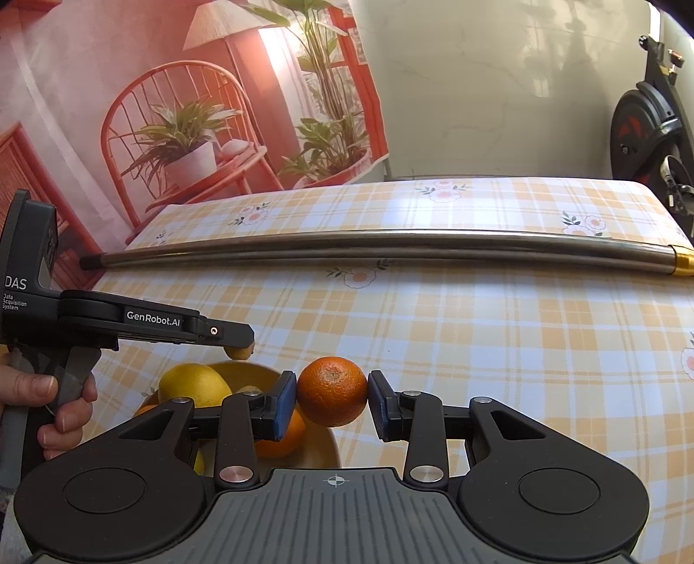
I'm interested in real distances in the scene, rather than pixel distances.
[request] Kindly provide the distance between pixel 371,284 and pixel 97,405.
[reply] 33.2 centimeters.
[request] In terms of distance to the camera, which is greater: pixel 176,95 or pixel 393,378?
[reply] Pixel 176,95.
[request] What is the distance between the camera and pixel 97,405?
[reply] 28.7 centimeters.
